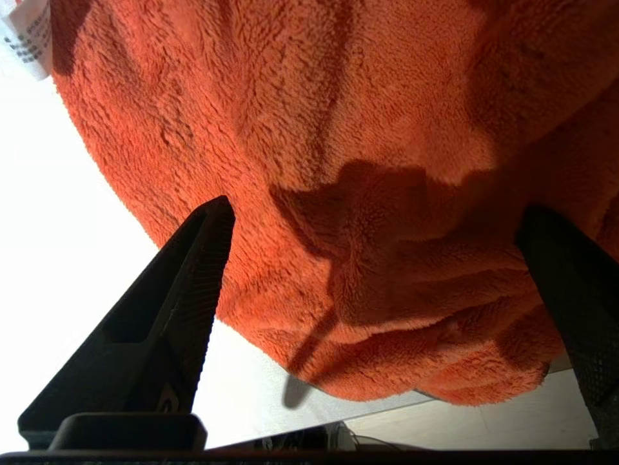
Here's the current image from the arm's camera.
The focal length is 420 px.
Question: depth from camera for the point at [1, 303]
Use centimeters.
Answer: roughly 25.2 centimeters

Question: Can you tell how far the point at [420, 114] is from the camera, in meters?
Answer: roughly 0.126 meters

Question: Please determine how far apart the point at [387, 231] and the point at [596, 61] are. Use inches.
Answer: roughly 2.9 inches

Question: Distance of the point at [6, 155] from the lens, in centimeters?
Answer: roughly 20.7 centimeters

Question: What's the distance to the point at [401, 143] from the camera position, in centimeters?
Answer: roughly 13.4 centimeters

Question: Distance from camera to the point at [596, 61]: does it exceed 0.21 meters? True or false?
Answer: false

